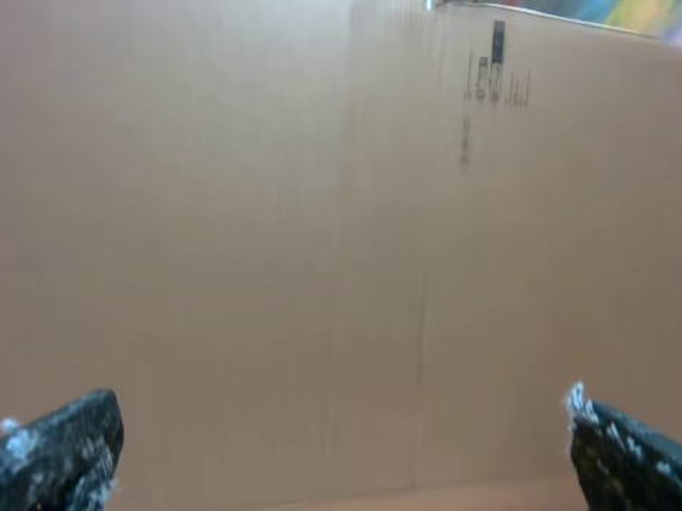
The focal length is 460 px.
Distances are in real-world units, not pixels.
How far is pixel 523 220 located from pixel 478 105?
195 millimetres

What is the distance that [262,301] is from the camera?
64.7 cm

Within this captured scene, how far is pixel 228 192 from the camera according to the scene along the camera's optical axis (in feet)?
2.056

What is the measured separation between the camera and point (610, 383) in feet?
2.592

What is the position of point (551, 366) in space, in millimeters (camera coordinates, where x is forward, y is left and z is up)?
(761, -355, -187)

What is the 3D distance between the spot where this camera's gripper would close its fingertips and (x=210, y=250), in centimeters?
56.2

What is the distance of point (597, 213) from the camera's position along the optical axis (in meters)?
0.757

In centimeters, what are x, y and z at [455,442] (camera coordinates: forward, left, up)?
(72.5, -18.2, -29.7)

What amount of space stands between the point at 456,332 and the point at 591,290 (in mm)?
257

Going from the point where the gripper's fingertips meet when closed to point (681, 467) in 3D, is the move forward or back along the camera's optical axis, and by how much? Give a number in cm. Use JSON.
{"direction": "back", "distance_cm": 3.0}

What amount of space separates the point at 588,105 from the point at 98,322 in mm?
798

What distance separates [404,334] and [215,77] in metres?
0.449

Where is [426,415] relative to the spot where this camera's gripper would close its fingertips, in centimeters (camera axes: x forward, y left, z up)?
(61.8, -13.2, -21.5)

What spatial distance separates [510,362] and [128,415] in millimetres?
573

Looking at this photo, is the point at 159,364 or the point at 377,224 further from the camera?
the point at 377,224

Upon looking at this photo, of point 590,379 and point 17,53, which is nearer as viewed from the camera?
point 17,53

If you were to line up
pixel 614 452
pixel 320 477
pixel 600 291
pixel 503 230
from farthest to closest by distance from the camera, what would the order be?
1. pixel 600 291
2. pixel 503 230
3. pixel 320 477
4. pixel 614 452

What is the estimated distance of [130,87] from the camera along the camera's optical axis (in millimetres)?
590

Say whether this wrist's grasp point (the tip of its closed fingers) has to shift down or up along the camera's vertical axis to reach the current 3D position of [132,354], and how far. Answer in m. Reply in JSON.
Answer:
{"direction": "down", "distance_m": 0.096}

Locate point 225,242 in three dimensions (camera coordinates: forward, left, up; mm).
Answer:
(631, 156, 18)

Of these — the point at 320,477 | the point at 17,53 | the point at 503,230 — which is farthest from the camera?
the point at 503,230

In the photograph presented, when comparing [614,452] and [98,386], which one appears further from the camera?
[98,386]

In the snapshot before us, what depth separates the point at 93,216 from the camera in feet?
1.941

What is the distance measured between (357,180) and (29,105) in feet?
1.381

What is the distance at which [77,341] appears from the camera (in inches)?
23.46

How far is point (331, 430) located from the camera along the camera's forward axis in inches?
26.68

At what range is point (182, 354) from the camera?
2.050 ft
